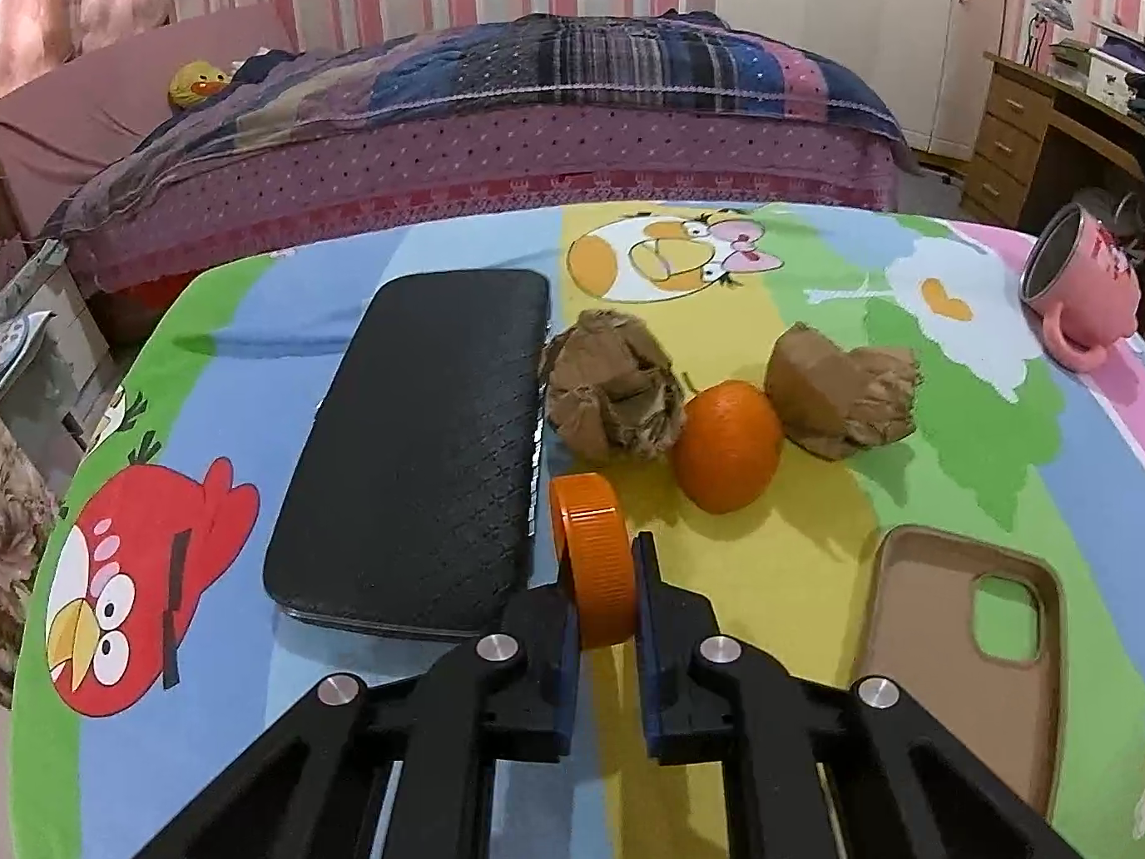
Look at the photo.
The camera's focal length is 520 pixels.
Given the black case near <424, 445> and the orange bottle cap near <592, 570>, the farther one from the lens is the black case.
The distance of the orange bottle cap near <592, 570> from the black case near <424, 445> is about 3 inches.
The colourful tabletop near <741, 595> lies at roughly 5 inches from the camera.
